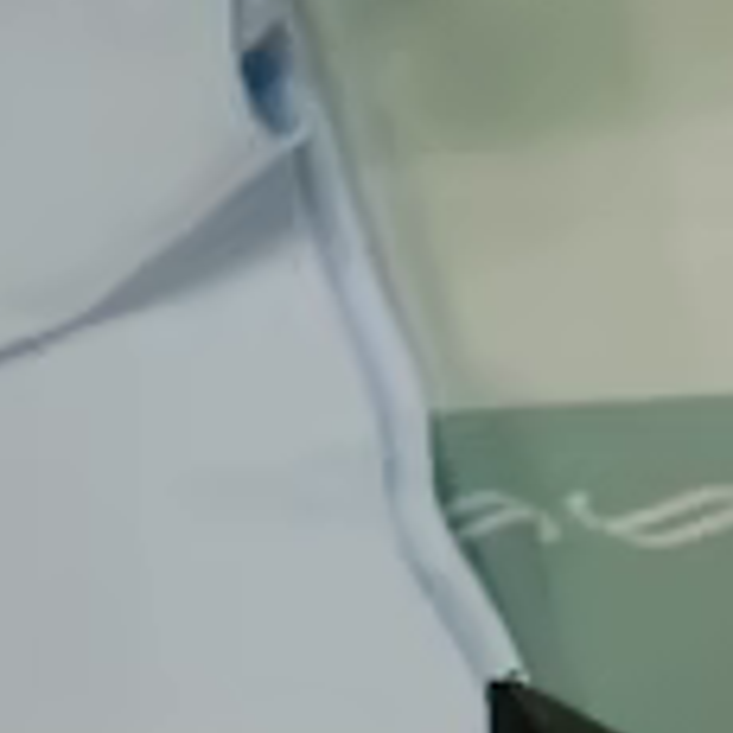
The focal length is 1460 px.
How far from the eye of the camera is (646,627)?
0.251 m

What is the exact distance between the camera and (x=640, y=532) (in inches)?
9.69

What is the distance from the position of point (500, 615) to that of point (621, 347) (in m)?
0.055

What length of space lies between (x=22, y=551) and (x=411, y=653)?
8.5cm

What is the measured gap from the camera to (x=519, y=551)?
0.255 meters

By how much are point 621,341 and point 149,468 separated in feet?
0.308

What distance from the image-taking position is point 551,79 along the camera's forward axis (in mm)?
226

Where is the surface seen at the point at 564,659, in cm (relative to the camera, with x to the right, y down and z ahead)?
(3.4, 5.1, 25.9)

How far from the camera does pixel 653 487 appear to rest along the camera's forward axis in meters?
0.243

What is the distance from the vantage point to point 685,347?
234mm

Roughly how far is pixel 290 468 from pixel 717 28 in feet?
0.342

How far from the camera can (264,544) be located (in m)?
0.274

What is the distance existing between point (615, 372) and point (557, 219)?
0.087ft

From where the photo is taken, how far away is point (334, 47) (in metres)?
0.234

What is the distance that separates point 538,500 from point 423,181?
0.057 m

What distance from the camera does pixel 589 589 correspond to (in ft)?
0.829

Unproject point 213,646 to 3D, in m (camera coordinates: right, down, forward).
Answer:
(-0.030, 0.056, 0.288)

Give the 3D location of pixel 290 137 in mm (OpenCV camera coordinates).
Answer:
(-13, -38, 242)
